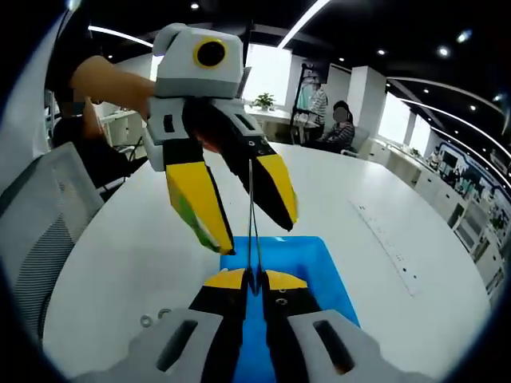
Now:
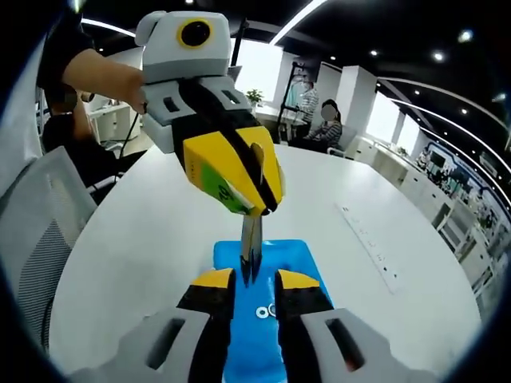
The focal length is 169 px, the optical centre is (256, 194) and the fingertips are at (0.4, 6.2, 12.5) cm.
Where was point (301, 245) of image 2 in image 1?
[318, 242]
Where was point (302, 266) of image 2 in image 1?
[320, 264]
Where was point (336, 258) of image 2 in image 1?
[355, 257]
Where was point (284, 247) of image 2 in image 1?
[299, 244]
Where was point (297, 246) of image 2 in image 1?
[313, 244]
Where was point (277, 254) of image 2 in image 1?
[292, 252]
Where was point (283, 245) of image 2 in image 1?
[297, 242]
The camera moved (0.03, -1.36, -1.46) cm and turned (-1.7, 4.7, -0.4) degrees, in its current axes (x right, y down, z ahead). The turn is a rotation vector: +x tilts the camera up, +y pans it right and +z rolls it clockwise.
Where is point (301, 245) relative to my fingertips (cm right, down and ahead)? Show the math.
In image 1: (318, 242)
Lens distortion: small
Without the rotation = (318, 242) rotated by (1.7, -4.7, 0.4) degrees = (302, 236)
Disparity in y = 236 − 245 = -9 px, too small to triangulate
Depth ≈ 21.6 cm
Right of the camera ≈ 6.1 cm
Down from the camera ≈ 6.8 cm
Offset = (right, down, depth) − fingertips = (6.1, 6.8, 21.6) − (0.4, 6.2, 12.5) = (5.7, 0.6, 9.1) cm
Between the fingers? no
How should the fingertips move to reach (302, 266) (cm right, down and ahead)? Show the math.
In image 1: (320, 264)
Lens distortion: too large to triangulate
Depth ≈ 20.9 cm
Right of the camera ≈ 6.2 cm
Down from the camera ≈ 9.7 cm
Offset = (right, down, depth) − fingertips = (6.2, 9.7, 20.9) − (0.4, 6.2, 12.5) = (5.8, 3.5, 8.4) cm
Between the fingers? no
